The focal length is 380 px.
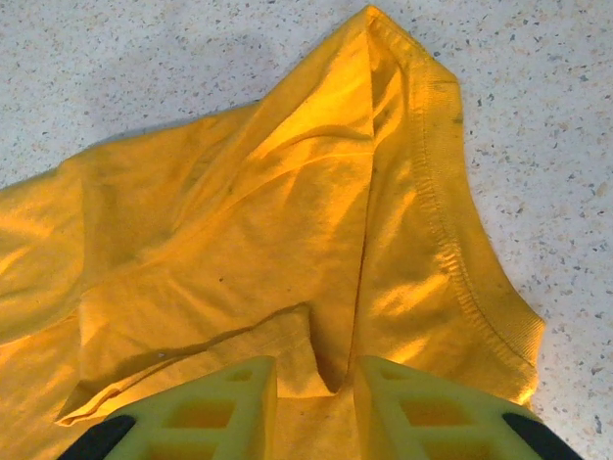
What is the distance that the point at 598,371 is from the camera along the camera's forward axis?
176 millimetres

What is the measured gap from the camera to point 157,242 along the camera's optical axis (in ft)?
0.786

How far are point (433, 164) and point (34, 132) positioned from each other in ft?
0.971

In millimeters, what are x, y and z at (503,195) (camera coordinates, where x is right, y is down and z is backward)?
(104, -18, -200)

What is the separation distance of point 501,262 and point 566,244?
3.2 centimetres

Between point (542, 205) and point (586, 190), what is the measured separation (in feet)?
0.071

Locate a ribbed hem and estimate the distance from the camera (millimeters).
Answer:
[454, 249], 197 millimeters

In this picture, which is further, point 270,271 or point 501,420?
point 270,271

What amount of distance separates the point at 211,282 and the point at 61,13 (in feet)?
0.862

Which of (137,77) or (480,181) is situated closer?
(480,181)

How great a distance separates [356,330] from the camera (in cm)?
20.1

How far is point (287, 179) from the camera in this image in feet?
0.738

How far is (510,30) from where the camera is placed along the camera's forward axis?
0.699 ft

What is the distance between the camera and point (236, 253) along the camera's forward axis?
0.752 feet

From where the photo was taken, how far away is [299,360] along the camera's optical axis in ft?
0.648

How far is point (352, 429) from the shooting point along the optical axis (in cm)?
19.6

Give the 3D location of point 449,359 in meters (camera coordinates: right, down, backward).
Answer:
(0.071, 0.065, -0.189)

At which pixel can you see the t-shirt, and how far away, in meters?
(332, 356), 0.202 meters

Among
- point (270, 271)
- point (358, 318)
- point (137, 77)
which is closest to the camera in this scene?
point (358, 318)
